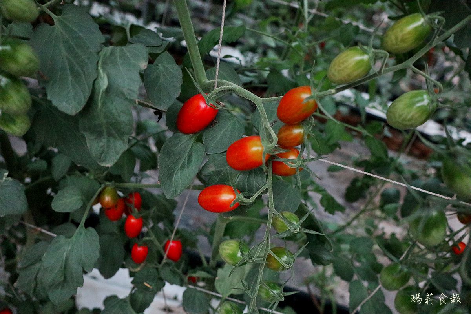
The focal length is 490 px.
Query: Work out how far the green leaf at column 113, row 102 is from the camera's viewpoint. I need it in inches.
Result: 15.8 inches.
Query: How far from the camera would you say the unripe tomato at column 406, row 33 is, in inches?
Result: 14.0 inches.
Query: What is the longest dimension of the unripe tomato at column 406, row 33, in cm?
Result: 3.7 centimeters.
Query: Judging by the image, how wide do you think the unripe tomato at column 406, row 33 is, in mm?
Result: 23 millimeters.
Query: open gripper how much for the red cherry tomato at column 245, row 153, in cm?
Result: 2.6 centimeters.
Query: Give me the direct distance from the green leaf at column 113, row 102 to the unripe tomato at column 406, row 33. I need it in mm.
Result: 231 millimeters.
